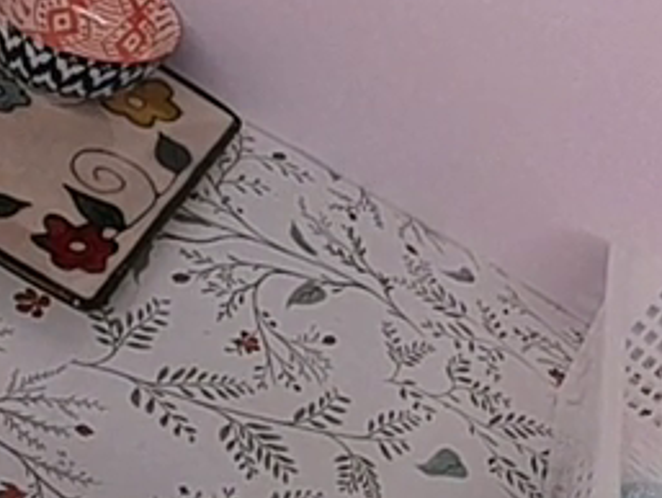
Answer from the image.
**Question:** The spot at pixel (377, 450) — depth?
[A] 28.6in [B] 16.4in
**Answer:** [B]

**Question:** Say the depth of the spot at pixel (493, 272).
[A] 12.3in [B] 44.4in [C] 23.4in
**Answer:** [C]

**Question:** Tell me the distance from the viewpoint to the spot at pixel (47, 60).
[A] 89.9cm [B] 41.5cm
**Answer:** [B]

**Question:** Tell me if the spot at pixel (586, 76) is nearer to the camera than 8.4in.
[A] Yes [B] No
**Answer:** [B]

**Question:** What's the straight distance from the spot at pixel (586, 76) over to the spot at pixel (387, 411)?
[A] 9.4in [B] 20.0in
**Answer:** [A]

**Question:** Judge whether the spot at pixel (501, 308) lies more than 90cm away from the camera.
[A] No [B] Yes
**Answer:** [A]

